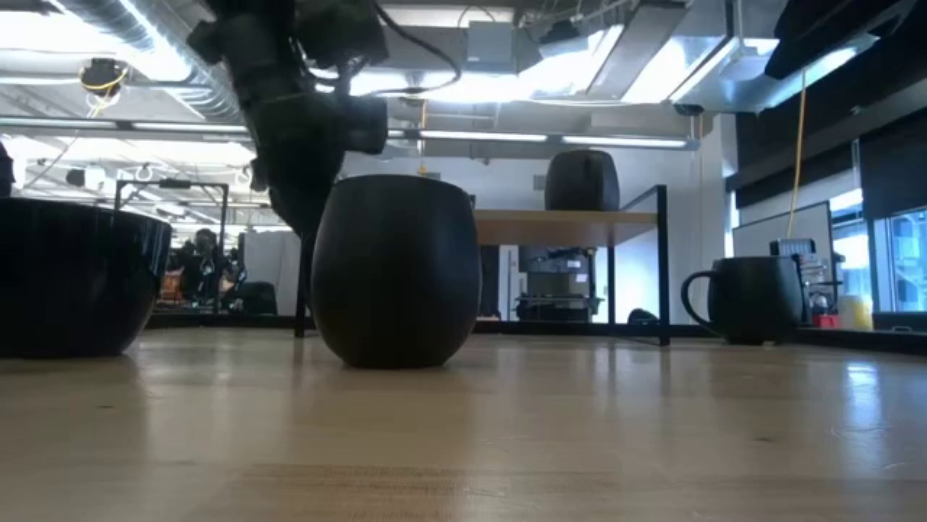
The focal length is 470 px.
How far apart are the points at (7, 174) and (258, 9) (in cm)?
25.7
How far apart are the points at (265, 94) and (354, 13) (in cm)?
12.7
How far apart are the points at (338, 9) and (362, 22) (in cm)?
2.1
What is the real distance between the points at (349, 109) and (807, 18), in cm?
30.2
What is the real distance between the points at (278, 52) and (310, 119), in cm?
11.5
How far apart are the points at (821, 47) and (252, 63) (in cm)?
37.7
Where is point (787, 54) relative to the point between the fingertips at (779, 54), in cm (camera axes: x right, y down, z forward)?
1.2, -0.6, 1.3
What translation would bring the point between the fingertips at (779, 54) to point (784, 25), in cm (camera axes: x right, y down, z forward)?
-1.0, -0.6, -1.9
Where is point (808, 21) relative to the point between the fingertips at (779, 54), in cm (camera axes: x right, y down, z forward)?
-0.2, -0.5, -2.4
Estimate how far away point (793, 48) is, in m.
0.264
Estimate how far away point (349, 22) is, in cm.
37.7
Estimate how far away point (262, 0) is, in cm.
40.4
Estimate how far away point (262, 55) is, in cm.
36.9
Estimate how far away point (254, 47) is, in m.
0.368
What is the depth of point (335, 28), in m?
0.377
